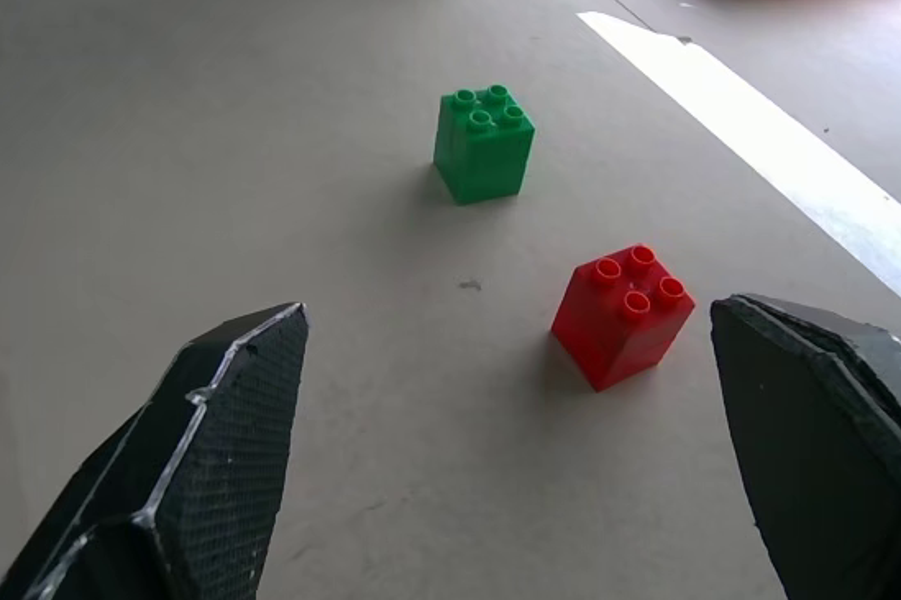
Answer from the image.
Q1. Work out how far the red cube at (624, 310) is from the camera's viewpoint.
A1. 202 millimeters

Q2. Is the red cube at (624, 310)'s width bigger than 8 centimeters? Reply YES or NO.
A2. NO

